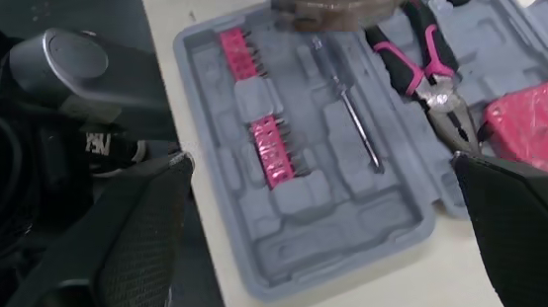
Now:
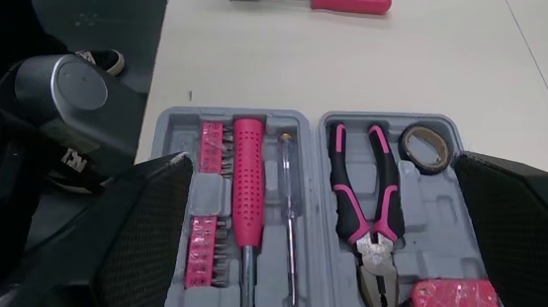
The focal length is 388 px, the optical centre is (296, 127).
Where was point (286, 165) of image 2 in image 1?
[318, 45]
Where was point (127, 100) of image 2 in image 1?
[126, 56]
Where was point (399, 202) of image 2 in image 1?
[443, 39]
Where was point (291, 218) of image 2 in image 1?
[344, 91]
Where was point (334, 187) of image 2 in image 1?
[375, 47]
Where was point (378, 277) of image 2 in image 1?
[449, 114]
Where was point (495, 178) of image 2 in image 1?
on the gripper
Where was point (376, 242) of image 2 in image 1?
[435, 83]
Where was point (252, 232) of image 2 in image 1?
[312, 118]
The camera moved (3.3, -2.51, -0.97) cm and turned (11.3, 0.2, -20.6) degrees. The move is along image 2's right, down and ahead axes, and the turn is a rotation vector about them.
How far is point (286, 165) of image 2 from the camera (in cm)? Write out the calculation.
Same point in image 1: (318, 45)
Lens distortion: small
Corrected for the turn = (318, 45) rotated by (-11.3, -0.2, 20.6) degrees = (330, 134)
Parallax in x = 330 - 286 = 44 px
Pixels from centre = 330 - 296 = 34 px
Depth = (focal length * move right - pixels from centre * move ahead) / parallax = (388 * 3.3 - 34 * (-0.97)) / 44 = (1280.4 - (-32.98)) / 44 = 1313.38 / 44 = 29.8 cm
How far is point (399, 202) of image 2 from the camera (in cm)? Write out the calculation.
Same point in image 1: (443, 39)
Lens distortion: small
Corrected for the turn = (443, 39) rotated by (-11.3, -0.2, 20.6) degrees = (448, 171)
Parallax in x = 448 - 399 = 49 px
Pixels from centre = 448 - 296 = 152 px
Depth = (focal length * move right - pixels from centre * move ahead) / parallax = (388 * 3.3 - 152 * (-0.97)) / 49 = (1280.4 - (-147.44)) / 49 = 1427.84 / 49 = 29.1 cm
